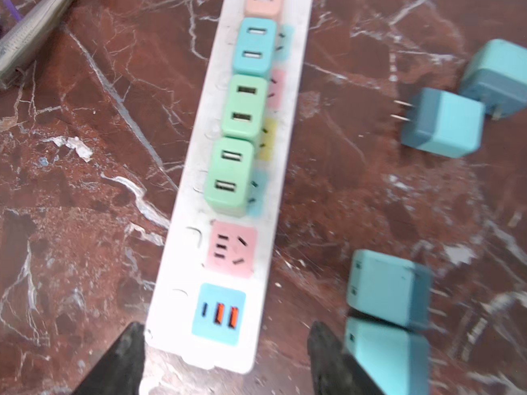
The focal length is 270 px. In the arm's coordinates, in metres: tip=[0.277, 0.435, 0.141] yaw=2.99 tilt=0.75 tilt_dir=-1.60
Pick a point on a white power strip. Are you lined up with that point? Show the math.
White power strip: pixel (183, 273)
Spot straight below the gripper: (241, 298)
Offset right in the image ~ -0.042 m
Offset up in the image ~ 0.015 m
Image right, in the arm's axes = (cos(yaw), sin(yaw)) = (cos(2.99), sin(2.99)) = (-0.989, 0.151)
Image up, in the arm's axes = (-sin(yaw), cos(yaw)) = (-0.151, -0.989)
Move = offset right * image right + offset up * image up = -0.042 * (-0.989, 0.151) + 0.015 * (-0.151, -0.989) = (0.039, -0.021) m
Goal = tip + move = (0.277, 0.435) + (0.039, -0.021) = (0.316, 0.414) m
Length of the move = sqrt(0.039**2 + (-0.021)**2) = 0.044 m
Lined up (within 0.02 m)? 0.044 >= 0.02, so no
